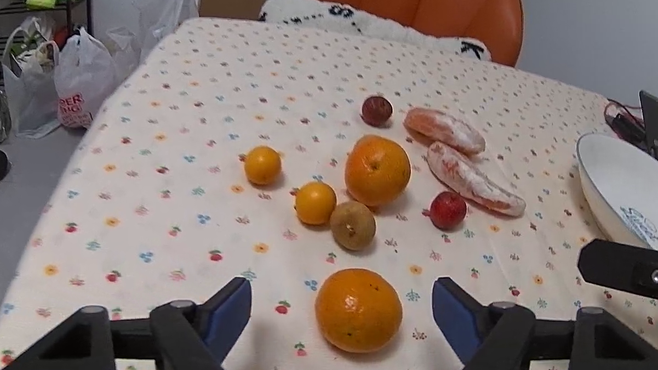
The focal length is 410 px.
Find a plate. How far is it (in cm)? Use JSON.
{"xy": [645, 195], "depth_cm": 35.8}
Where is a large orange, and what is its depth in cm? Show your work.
Position in the image: (358, 311)
Edges: (315, 311), (402, 311)
Size in pixels = 402 - 315 = 87 px
Real size ≈ 3.9 cm
Depth = focal length * real size / size in pixels = 410 * 3.9 / 87 = 18.4 cm
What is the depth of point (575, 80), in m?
1.30
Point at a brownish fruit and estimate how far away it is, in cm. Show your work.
Position in the image: (353, 225)
Edges: (330, 217), (375, 235)
Size in pixels = sqrt((375 - 330)^2 + (235 - 217)^2) = 48 px
Real size ≈ 2.7 cm
Depth = focal length * real size / size in pixels = 410 * 2.7 / 48 = 23.1 cm
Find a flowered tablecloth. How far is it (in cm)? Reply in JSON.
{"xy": [184, 162], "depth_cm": 26.0}
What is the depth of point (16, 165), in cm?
114.1
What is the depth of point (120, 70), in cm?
133.6
